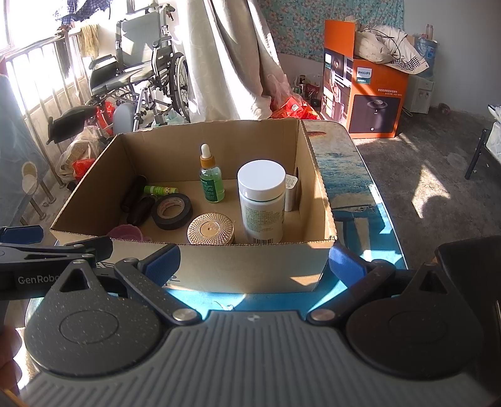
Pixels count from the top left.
Query: If you cut out the white jar and the black tape roll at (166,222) and pasted them in a row keeping their left-to-right order, which would be leftmost, the white jar or the black tape roll?
Result: the black tape roll
Query: Were the white jar swapped with the black tape roll, would the white jar move toward the right side of the frame?
Result: no
